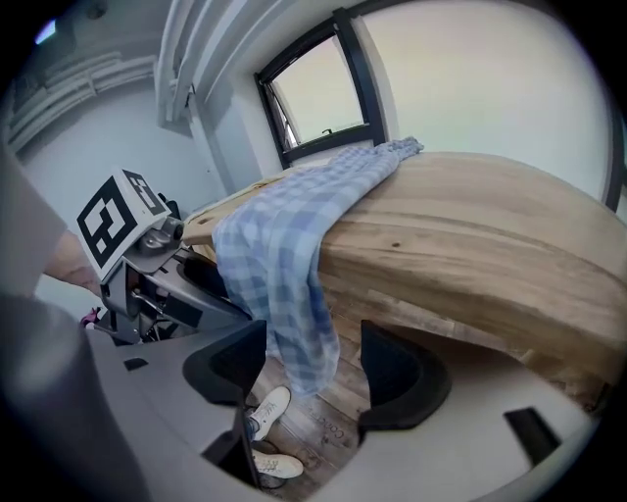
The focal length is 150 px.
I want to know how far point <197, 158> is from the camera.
Somewhere near 58.8in.
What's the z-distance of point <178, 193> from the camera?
Maybe 56.6in.
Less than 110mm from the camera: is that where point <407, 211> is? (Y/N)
Y.
